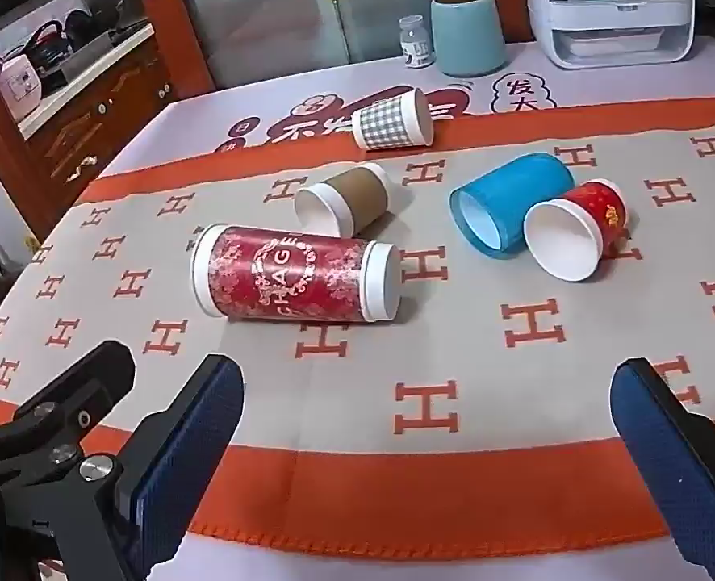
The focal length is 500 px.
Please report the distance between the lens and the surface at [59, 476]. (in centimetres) 8.6 centimeters
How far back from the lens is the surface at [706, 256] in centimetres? 36.8 centimeters
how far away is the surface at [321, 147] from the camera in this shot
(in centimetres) 67.5 centimeters
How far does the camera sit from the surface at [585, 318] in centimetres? 37.1 centimeters
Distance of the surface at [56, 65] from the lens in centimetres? 157.5 centimeters
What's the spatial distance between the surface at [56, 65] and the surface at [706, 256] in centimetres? 214.0 centimeters
